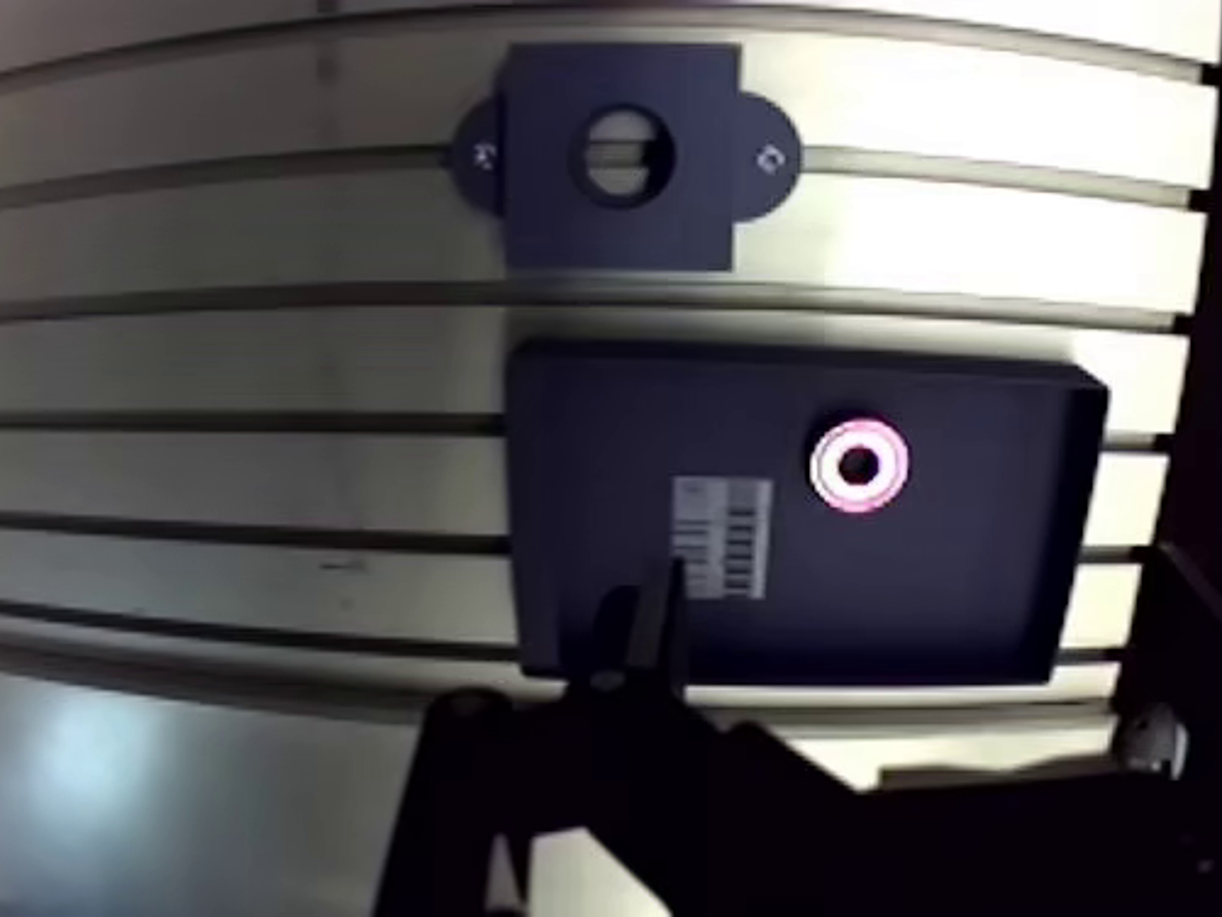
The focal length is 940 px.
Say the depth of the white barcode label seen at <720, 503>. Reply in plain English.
The z-distance from the camera to the white barcode label seen at <720, 503> is 34.8 centimeters.

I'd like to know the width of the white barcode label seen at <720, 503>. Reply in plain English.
To grasp the white barcode label seen at <720, 503>, the gripper must open about 3.6 centimeters.

